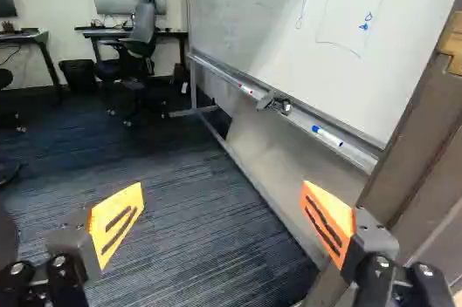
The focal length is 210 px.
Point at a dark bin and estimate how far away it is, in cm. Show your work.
Pixel: (77, 71)
Opposite edges: (77, 59), (79, 92)
Size in the image = √((79 − 77)² + (92 − 59)²) = 33 px
True size ≈ 40.9 cm
Distance from the camera = focal length × true size ÷ size in the image = 210 × 40.9 ÷ 33 = 260.3 cm
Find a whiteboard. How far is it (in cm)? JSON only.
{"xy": [329, 12], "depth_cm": 62.4}
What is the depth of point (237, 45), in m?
1.155
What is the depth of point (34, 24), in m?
2.387
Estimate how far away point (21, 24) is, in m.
2.340
